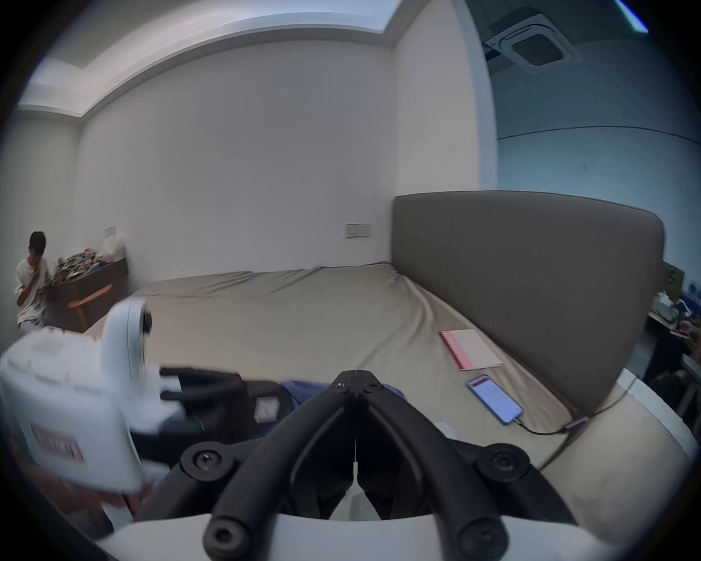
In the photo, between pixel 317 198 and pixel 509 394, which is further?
pixel 317 198

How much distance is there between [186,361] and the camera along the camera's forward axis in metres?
0.534

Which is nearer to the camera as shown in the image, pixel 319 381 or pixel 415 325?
pixel 319 381

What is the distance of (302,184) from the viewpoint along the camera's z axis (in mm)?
1335

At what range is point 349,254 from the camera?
155.1cm

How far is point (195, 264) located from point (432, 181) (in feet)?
5.518

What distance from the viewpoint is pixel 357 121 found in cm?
125.0

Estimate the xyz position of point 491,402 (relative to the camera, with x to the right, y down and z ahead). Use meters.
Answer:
(0.341, 0.296, 0.393)

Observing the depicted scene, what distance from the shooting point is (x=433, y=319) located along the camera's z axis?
79.4cm

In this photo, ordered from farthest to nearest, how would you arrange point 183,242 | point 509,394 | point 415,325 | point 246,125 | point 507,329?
point 183,242 > point 246,125 > point 415,325 > point 507,329 > point 509,394

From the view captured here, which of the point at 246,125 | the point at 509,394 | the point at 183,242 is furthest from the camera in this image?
the point at 183,242

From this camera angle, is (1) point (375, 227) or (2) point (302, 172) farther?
(1) point (375, 227)

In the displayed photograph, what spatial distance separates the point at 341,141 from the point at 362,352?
134.5 cm

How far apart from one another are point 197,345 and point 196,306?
1.282 feet

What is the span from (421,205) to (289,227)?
0.873m

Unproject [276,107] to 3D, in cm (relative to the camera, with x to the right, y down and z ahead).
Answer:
(-51.6, -119.1, 111.4)

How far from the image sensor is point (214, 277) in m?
1.328

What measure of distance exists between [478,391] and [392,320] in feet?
1.408

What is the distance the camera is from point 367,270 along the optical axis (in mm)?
1454

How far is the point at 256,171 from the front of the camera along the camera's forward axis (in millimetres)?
1242

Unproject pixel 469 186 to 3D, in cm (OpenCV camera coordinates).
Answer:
(49.8, -39.5, 75.7)

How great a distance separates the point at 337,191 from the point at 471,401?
4.549 ft

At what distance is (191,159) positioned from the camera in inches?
43.16
